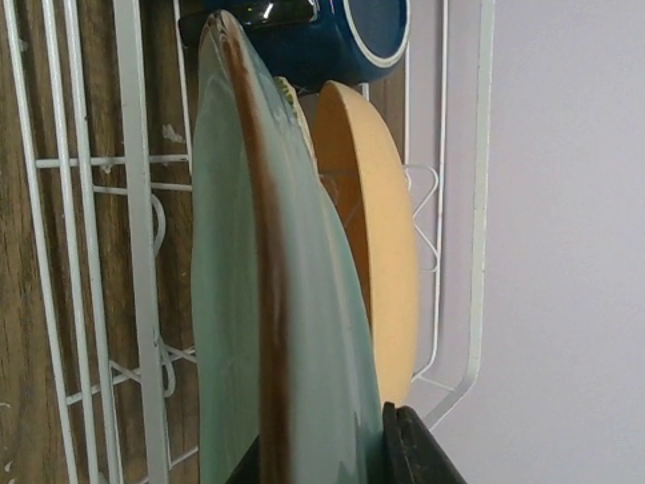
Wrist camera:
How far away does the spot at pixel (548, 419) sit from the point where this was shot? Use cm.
Looks like 47.6cm.
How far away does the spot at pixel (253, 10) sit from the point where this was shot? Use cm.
Looks like 25.3cm.
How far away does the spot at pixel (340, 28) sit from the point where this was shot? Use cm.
Looks like 24.9cm.
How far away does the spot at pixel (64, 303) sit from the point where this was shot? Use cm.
Looks like 25.7cm.
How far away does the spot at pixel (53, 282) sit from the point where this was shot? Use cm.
Looks like 25.1cm.
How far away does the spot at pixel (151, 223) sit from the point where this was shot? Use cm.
Looks like 15.9cm.
